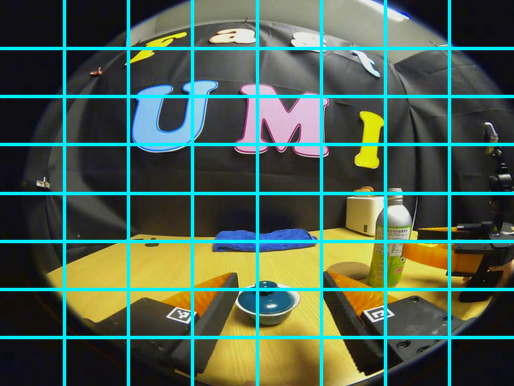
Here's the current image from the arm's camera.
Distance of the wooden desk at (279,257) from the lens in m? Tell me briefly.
Around 0.418 m.
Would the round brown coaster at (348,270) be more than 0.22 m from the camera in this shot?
Yes
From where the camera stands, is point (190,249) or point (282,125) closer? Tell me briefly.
That's point (190,249).
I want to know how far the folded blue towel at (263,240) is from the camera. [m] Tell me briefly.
That's 0.538 m.
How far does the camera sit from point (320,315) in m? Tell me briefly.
0.160 m, roughly.
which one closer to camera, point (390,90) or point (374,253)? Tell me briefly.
That's point (374,253).
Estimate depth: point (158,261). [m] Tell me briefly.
Looks like 0.369 m.
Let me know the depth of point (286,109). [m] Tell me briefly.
0.577 m.
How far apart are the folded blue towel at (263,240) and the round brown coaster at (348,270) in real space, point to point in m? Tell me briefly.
~0.303 m
